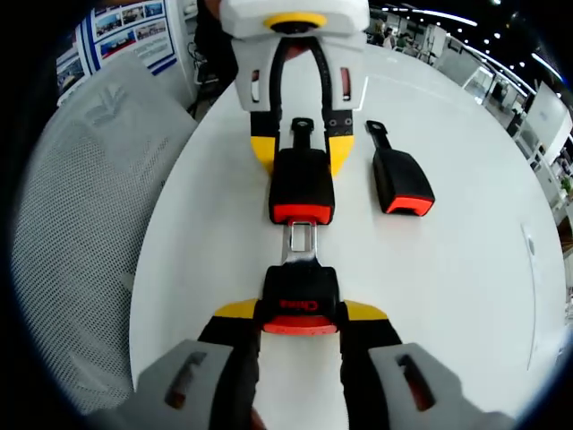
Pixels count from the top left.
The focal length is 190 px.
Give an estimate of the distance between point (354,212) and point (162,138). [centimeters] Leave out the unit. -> 26.2
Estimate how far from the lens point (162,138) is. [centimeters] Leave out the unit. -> 20.0
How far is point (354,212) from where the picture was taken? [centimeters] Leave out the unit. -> 16.5
